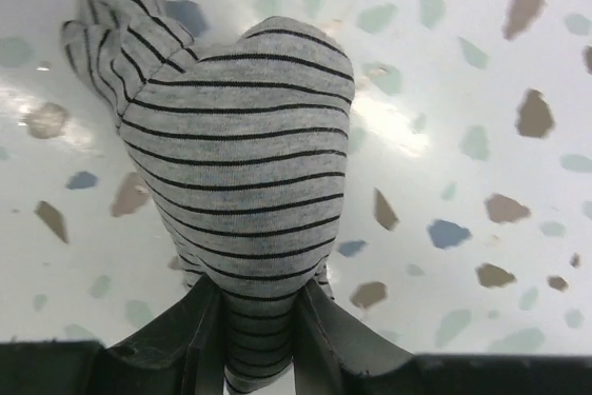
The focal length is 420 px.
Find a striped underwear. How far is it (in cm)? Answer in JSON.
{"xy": [234, 165], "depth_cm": 10.0}
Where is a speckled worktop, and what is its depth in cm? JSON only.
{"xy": [466, 92], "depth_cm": 15.8}
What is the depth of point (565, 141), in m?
0.167
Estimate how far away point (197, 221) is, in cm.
10.8
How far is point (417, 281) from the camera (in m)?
0.181
